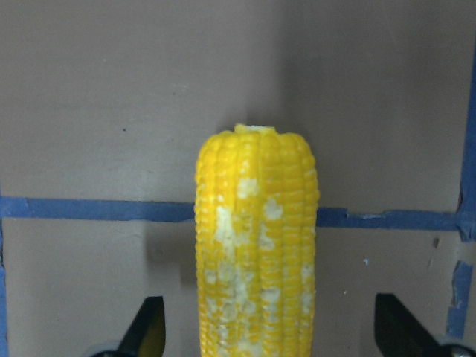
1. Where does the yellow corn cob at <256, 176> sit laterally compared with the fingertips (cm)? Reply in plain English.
About 0.6 cm to the left.
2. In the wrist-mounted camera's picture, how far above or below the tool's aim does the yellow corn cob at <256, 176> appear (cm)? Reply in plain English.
6.3 cm up.
